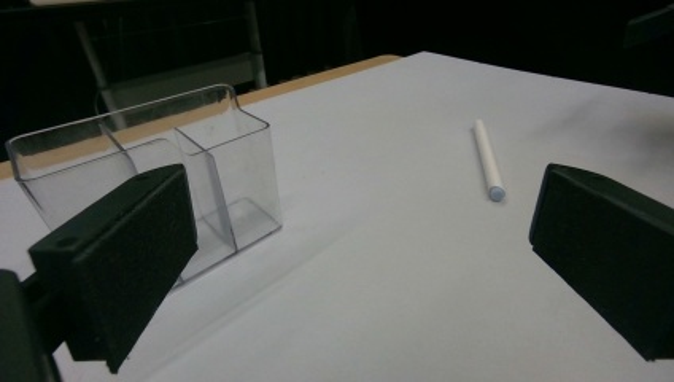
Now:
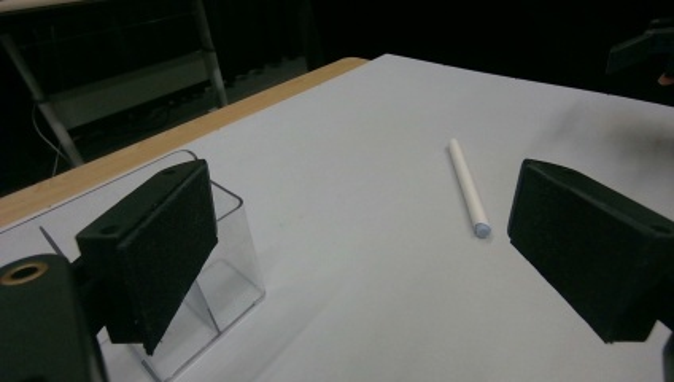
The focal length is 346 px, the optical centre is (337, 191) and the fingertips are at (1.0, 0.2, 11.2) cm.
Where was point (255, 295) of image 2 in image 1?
[272, 226]
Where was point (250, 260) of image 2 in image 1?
[272, 200]
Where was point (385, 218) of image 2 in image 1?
[403, 180]
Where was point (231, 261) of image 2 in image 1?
[254, 200]
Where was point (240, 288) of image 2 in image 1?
[260, 221]
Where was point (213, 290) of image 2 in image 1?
[236, 219]
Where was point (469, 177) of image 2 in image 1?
[489, 149]
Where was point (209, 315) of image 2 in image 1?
[231, 236]
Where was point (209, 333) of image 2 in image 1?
[228, 250]
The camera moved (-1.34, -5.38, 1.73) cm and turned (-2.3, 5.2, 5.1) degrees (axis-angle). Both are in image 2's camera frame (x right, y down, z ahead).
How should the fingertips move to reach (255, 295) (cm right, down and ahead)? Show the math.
In image 1: (272, 226)
Lens distortion: small
Corrected for the turn = (272, 226) rotated by (2.3, -5.2, -5.1) degrees = (242, 220)
Disparity in y = 220 - 295 = -75 px
Pixels from centre = 220 - 191 = 29 px
Depth = (focal length × move down - pixels from centre × move ahead) / disparity = (346 × (-5.38) - 29 × 1.73) / (-75) = (-1861.48 - 50.17) / (-75) = -1911.65 / (-75) = 25.5 cm
Right of the camera = (x - centre x) × depth / focal length = (255 - 337) × 25.5 / 346 = -6.0 cm
Down from the camera = (y - centre y) × depth / focal length = (295 - 191) × 25.5 / 346 = 7.7 cm
From the fingertips = (right, down, depth) - fingertips = (-6.0, 7.7, 25.5) - (1.0, 0.2, 11.2) = (-7.0, 7.5, 14.3) cm
Would closing now pinch that exact spot? no
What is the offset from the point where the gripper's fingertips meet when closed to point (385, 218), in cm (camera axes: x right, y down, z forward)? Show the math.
In image 1: (403, 180)
Lens distortion: small
Corrected for the turn = (403, 180) rotated by (2.3, -5.2, -5.1) degrees = (369, 162)
Disparity in y = 162 - 218 = -56 px
Pixels from centre = 162 - 191 = -29 px
Depth = (focal length × move down - pixels from centre × move ahead) / disparity = (346 × (-5.38) - (-29) × 1.73) / (-56) = (-1861.48 - (-50.17)) / (-56) = -1811.31 / (-56) = 32.3 cm
Right of the camera = (x - centre x) × depth / focal length = (385 - 337) × 32.3 / 346 = 4.5 cm
Down from the camera = (y - centre y) × depth / focal length = (218 - 191) × 32.3 / 346 = 2.5 cm
From the fingertips = (right, down, depth) - fingertips = (4.5, 2.5, 32.3) - (1.0, 0.2, 11.2) = (3.5, 2.3, 21.1) cm
Would closing now pinch that exact spot? no
